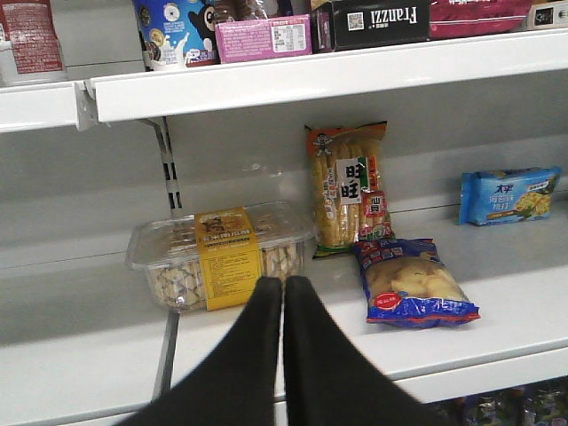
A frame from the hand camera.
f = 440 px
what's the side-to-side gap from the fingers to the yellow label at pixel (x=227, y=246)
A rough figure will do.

left: 7 cm

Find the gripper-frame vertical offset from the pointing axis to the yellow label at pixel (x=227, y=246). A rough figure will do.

down: 17 cm

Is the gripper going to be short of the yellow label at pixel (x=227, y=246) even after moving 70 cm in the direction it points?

no

